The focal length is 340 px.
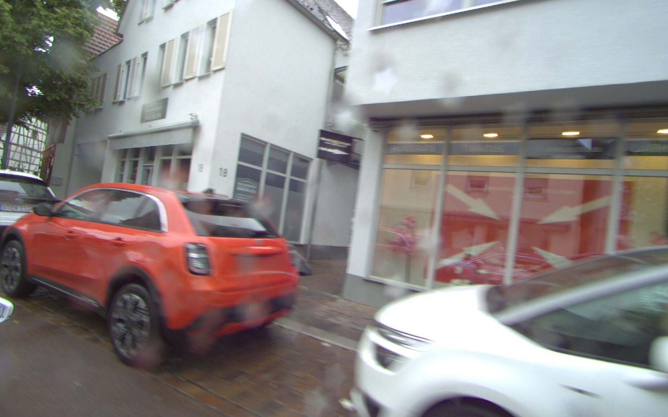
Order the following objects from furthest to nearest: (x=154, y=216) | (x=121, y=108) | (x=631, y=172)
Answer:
(x=121, y=108) → (x=631, y=172) → (x=154, y=216)

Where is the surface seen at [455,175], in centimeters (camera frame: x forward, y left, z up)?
(657, -231, 78)

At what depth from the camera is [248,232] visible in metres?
4.03

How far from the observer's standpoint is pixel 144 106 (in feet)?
36.4

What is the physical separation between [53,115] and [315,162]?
28.1ft

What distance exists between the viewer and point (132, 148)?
35.8 feet

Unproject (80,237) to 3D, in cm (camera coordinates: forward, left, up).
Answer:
(347, 257, -19)

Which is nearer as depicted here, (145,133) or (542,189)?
(542,189)

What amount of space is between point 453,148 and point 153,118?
9.20 metres

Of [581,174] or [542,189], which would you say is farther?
[542,189]

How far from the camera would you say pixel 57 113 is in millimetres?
11166

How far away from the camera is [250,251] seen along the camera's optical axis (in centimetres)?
323

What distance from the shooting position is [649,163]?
511 cm

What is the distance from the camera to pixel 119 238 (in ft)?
10.5

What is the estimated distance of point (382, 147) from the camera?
6334 millimetres

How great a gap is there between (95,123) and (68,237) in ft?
44.1

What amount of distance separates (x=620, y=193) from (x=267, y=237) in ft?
14.9

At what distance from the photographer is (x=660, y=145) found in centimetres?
444

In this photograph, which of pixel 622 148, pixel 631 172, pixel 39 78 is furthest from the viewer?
pixel 39 78

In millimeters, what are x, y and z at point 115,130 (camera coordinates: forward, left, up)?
(12610, 8091, 3078)

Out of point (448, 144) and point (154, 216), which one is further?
point (448, 144)

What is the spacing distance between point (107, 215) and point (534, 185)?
6212mm

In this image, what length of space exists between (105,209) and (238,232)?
4.32 ft
